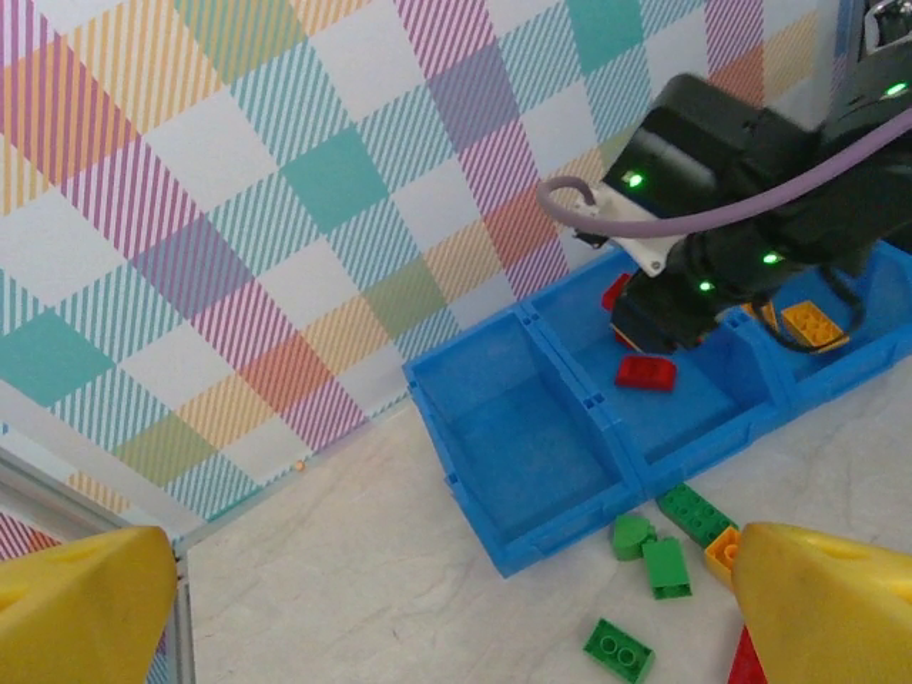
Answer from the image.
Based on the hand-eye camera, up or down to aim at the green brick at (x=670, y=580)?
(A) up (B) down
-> (B)
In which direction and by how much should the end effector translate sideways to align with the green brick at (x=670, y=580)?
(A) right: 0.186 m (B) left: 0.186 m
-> (A)
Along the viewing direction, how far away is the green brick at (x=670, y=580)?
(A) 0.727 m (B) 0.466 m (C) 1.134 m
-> (B)
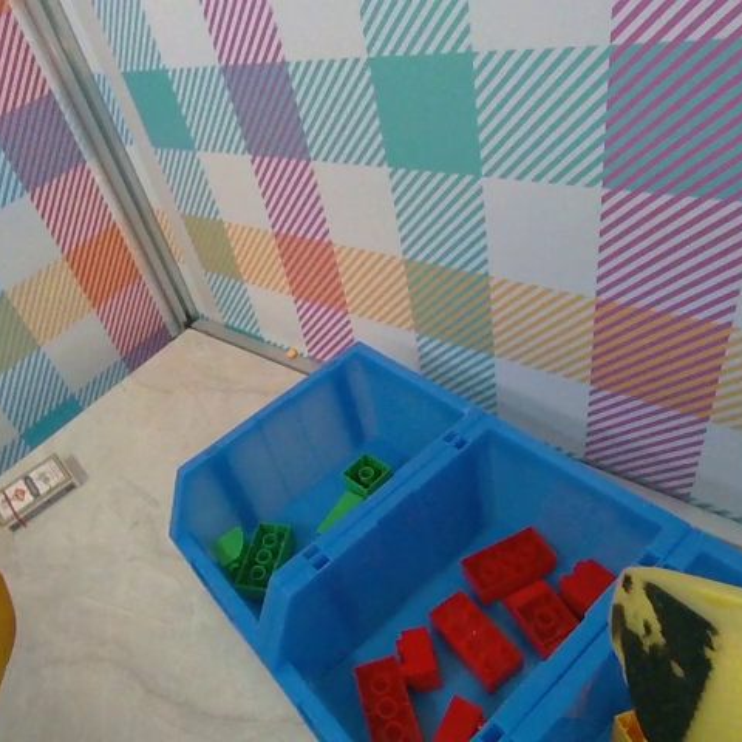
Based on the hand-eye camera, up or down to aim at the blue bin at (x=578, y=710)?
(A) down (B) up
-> (A)
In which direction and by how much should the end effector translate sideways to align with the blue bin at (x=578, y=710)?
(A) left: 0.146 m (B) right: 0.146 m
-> (B)
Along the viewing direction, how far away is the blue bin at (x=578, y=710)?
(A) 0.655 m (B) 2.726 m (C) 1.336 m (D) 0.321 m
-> (D)
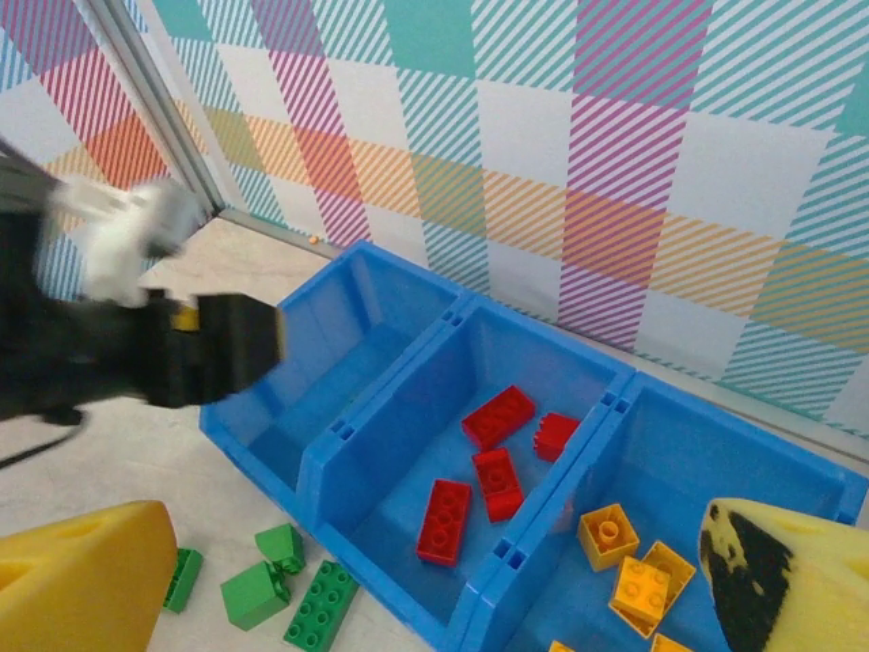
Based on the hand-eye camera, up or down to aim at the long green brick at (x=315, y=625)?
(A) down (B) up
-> (A)
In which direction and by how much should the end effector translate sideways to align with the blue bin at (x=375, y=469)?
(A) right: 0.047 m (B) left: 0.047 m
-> (B)
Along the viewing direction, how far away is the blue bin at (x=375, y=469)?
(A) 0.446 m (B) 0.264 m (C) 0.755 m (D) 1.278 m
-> (A)
